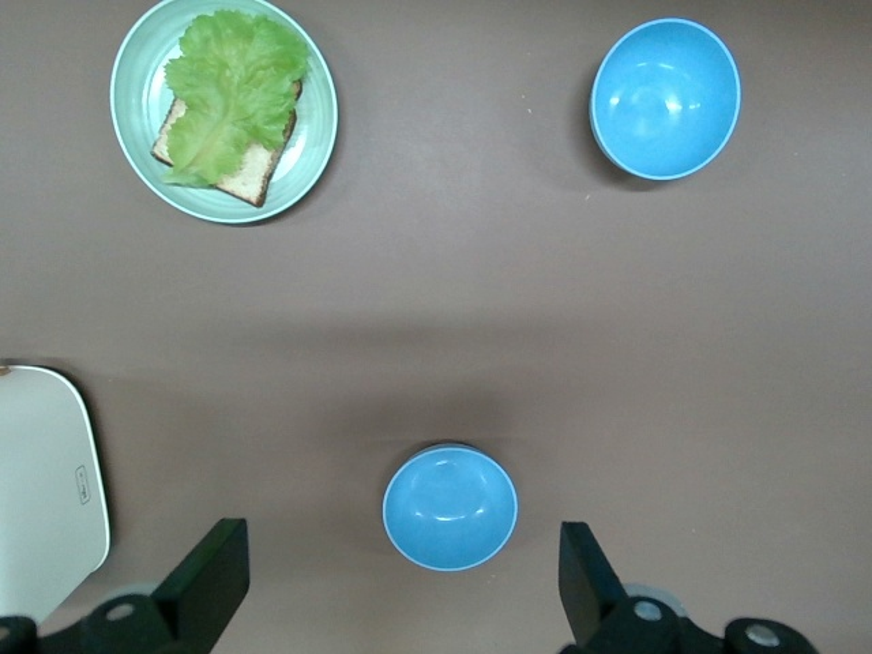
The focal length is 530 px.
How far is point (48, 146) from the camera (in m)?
0.495
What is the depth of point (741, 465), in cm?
59.1
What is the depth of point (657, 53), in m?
0.491
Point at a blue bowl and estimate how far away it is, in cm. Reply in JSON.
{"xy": [668, 89], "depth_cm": 50.6}
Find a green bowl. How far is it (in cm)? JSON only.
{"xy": [141, 98], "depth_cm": 48.3}
